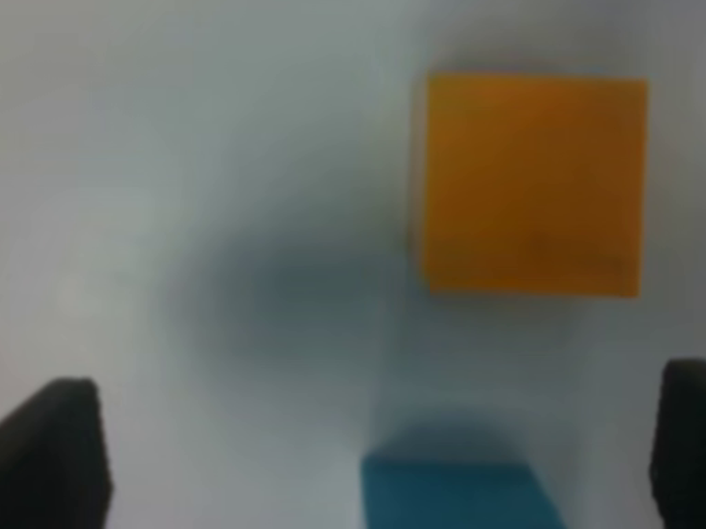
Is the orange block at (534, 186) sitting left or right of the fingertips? right
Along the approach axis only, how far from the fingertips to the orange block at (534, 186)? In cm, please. 4.2 centimetres
